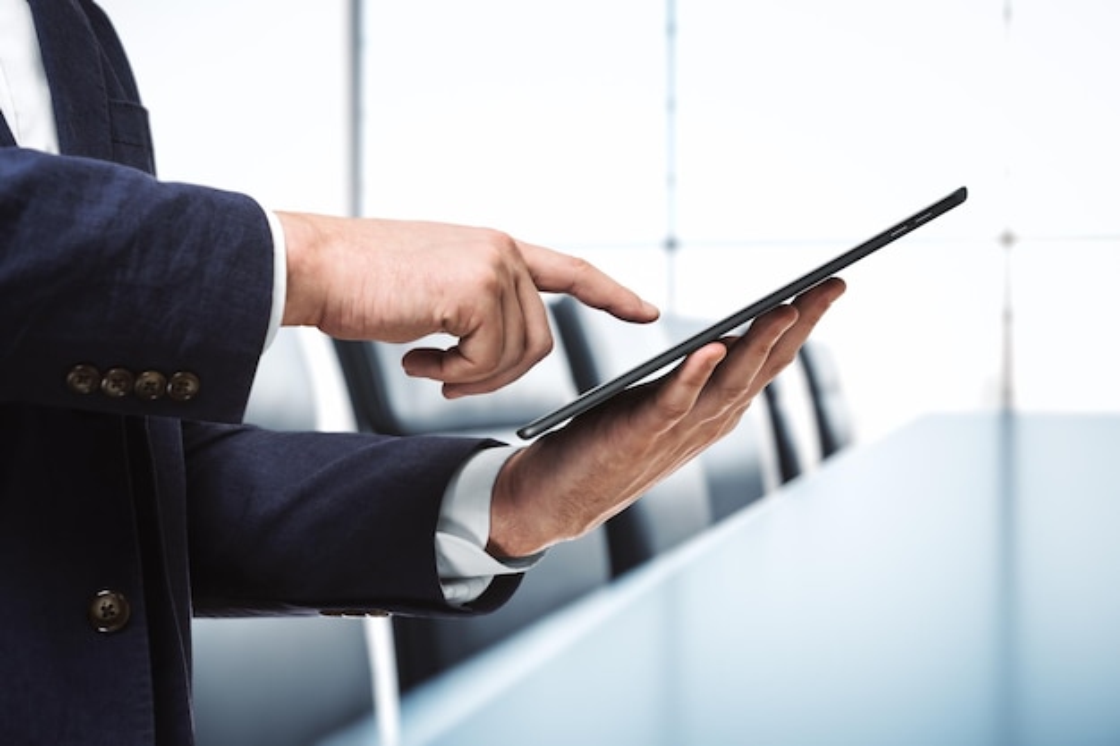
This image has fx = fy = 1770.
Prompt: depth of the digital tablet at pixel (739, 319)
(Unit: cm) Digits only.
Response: 81.7

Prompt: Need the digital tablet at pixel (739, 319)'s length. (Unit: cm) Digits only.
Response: 23.5

